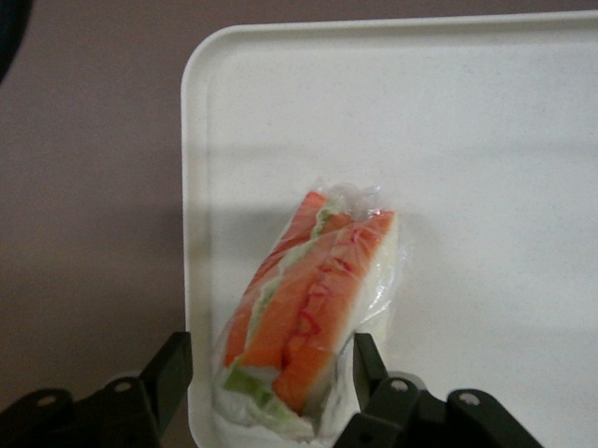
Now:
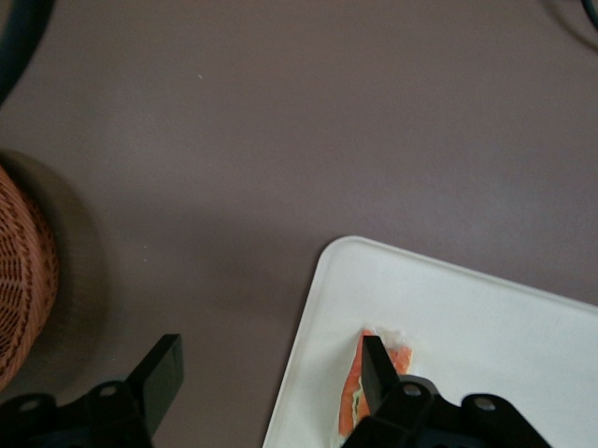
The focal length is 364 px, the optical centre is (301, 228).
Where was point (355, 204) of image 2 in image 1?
out of view
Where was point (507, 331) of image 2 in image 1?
[549, 123]
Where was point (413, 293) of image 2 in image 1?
[358, 103]
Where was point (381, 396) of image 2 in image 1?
on the gripper
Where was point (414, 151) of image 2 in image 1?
out of view
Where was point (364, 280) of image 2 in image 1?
[271, 106]
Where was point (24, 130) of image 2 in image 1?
out of view
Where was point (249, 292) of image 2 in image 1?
[107, 184]
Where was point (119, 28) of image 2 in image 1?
out of view
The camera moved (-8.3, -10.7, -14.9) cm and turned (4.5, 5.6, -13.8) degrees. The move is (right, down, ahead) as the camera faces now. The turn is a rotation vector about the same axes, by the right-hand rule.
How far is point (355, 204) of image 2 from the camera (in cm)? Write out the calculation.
In image 1: out of view, so can't triangulate
Estimated depth ≈ 35.3 cm
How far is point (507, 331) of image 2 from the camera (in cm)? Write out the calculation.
In image 1: (549, 123)
Lens distortion: small
With the camera's turn undone = (549, 123) rotated by (-4.5, -5.6, 13.8) degrees = (510, 212)
Parallax in y = 212 − 331 = -119 px
Pixels from centre = 212 − 228 = -16 px
Depth = (focal length × move down − pixels from centre × move ahead) / parallax = (364 × (-10.7) − (-16) × (-14.9)) / (-119) = (-3894.8 − 238.4) / (-119) = -4133.2 / (-119) = 34.7 cm
